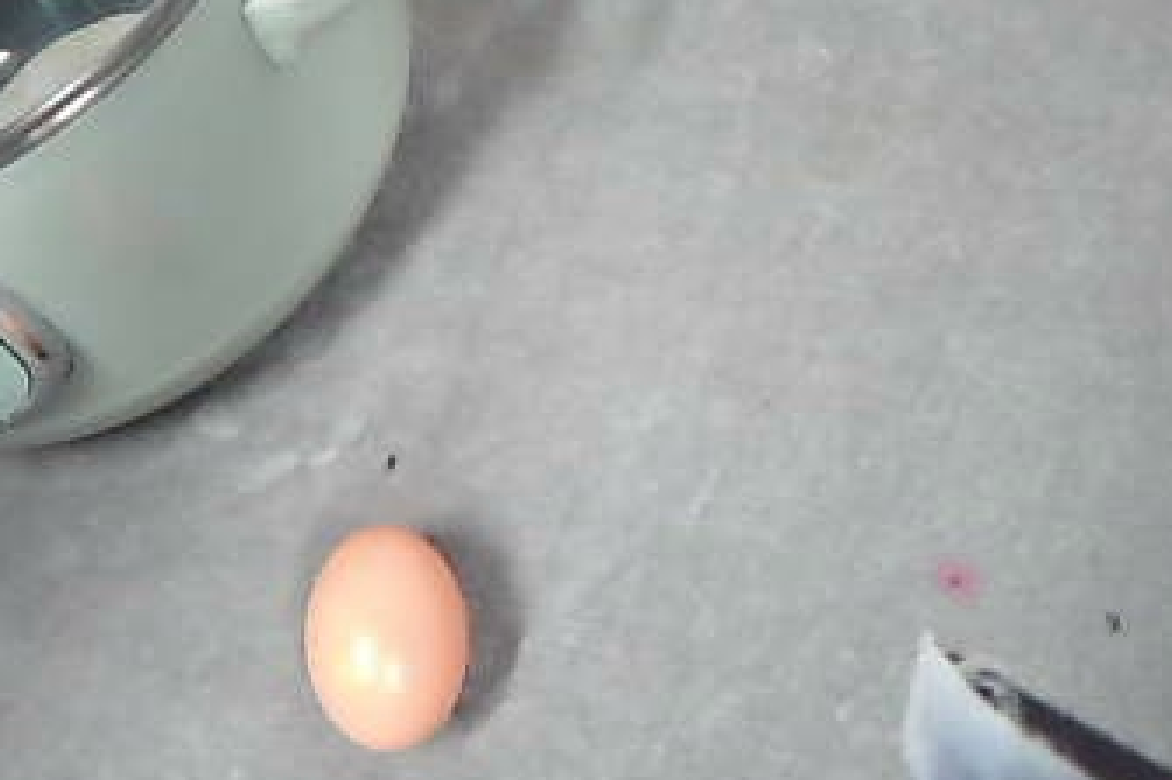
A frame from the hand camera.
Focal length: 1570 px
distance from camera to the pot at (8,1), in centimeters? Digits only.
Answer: 53
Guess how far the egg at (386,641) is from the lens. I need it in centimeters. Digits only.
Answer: 39
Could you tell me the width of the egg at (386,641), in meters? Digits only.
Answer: 0.04
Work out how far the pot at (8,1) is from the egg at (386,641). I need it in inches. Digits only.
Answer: 11
